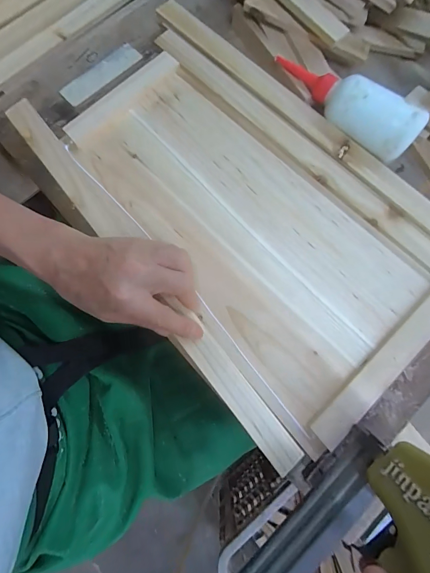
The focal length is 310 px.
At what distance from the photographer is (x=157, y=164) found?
34.7 centimetres

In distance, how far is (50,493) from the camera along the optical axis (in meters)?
0.332

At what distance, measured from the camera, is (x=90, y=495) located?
0.350m

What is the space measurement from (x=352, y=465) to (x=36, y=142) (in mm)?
423

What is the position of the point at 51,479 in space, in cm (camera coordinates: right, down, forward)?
(-16.6, 19.3, 33.3)

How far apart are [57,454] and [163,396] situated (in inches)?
5.09

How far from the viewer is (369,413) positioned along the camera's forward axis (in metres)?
0.303

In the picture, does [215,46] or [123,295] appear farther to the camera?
[215,46]

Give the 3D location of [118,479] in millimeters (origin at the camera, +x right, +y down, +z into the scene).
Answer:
(-105, 208, 359)

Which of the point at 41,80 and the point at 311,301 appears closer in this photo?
the point at 311,301

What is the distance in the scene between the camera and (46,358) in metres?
0.343

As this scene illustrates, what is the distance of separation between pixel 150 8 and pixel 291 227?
0.354 metres

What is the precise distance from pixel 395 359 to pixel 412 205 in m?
0.162

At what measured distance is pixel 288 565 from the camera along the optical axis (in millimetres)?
257

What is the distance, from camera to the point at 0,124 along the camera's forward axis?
361 millimetres

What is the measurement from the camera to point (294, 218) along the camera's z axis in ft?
1.111

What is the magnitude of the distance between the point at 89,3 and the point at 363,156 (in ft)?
1.349

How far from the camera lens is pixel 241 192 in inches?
13.48

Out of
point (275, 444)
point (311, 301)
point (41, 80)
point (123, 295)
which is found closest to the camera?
point (123, 295)

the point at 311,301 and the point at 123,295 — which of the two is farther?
the point at 311,301

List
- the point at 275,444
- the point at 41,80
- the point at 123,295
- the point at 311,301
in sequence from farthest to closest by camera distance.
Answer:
1. the point at 41,80
2. the point at 311,301
3. the point at 275,444
4. the point at 123,295

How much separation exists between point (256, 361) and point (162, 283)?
0.128 meters

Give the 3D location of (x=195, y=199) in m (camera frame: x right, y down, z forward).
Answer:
(-0.021, -0.099, 0.343)
